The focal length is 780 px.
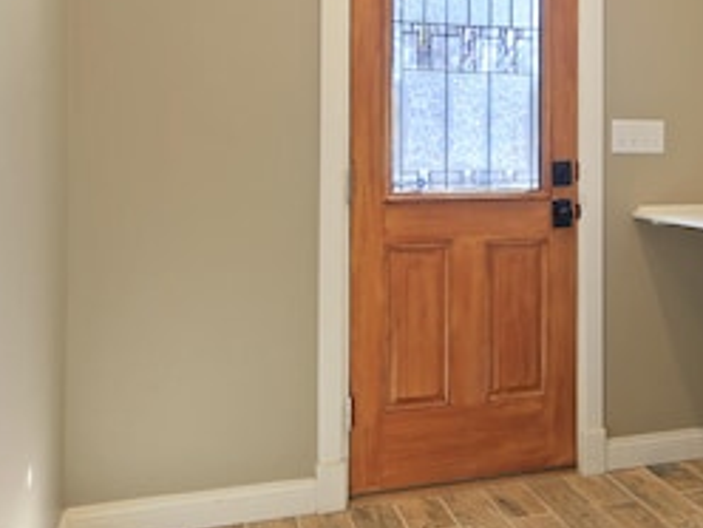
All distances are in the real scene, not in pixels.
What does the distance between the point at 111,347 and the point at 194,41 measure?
0.96 meters

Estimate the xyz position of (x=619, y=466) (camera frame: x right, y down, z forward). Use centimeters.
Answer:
(99, 73, 285)

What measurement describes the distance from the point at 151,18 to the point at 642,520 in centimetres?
217

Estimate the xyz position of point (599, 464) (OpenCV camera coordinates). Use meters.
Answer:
(0.91, 0.71, 2.82)

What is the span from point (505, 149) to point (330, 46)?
0.70m

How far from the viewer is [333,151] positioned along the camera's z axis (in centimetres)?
257

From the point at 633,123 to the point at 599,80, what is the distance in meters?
0.21

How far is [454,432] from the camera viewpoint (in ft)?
9.08

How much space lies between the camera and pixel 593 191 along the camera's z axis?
8.89 ft

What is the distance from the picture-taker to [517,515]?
2562mm

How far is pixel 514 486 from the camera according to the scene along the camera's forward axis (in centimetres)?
276

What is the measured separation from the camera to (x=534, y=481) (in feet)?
9.17

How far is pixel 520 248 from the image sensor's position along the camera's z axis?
107 inches

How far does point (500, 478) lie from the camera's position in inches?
111

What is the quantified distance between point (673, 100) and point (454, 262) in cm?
104

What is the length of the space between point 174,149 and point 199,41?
343 mm

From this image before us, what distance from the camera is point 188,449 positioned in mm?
2651

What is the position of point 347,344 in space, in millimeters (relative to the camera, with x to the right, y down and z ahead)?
(8, 249, 2658)
